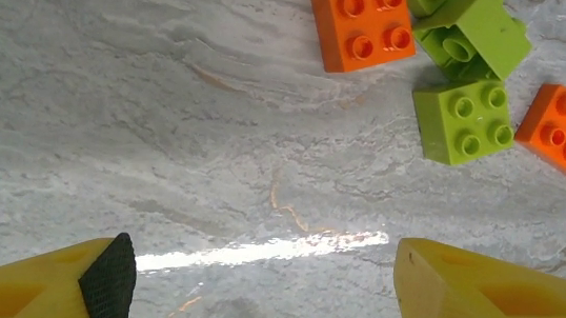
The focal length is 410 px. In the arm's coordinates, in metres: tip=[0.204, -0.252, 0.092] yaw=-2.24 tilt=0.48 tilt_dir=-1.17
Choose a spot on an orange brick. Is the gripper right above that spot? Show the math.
Orange brick: pixel (359, 3)
Spot straight below the gripper: (215, 186)
Gap right in the image ~ 0.052 m
Gap up in the image ~ 0.072 m
Image right, in the arm's axes = (cos(yaw), sin(yaw)) = (cos(-2.24), sin(-2.24)) = (-0.620, -0.784)
Image up, in the arm's axes = (-sin(yaw), cos(yaw)) = (0.784, -0.620)
Move = gap right * image right + gap up * image up = 0.052 * (-0.620, -0.784) + 0.072 * (0.784, -0.620) = (0.024, -0.085) m
New position = tip + move = (0.204, -0.252) + (0.024, -0.085) = (0.228, -0.337) m
Distance to move = sqrt(0.024**2 + (-0.085)**2) = 0.088 m
Lined up (within 0.02 m)? 0.088 >= 0.02, so no
